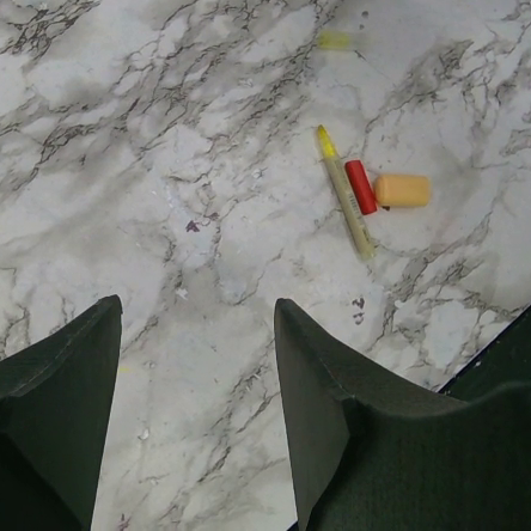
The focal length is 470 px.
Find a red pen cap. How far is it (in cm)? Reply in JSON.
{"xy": [354, 169], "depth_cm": 34.8}
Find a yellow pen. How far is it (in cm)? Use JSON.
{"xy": [349, 205], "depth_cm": 34.4}
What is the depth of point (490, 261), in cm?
37.8
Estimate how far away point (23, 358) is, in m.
0.095
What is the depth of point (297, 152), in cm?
34.8
